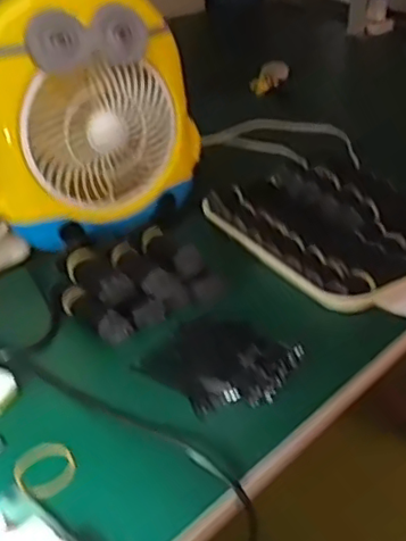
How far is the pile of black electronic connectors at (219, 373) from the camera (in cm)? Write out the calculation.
Edge pixels: (134, 367), (299, 366)
Actual size ~ 15.3 cm
Size in pixels = sqrt((299 - 134)**2 + (367 - 366)**2) = 165 px
Focal length ~ 650 px
Depth = focal length * actual size / size in pixels = 650 * 15.3 / 165 = 60.3 cm
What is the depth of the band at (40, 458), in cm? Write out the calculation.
Edge pixels: (13, 472), (76, 472)
Actual size ~ 4.9 cm
Size in pixels = 76 - 13 = 63 px
Depth = focal length * actual size / size in pixels = 650 * 4.9 / 63 = 50.6 cm
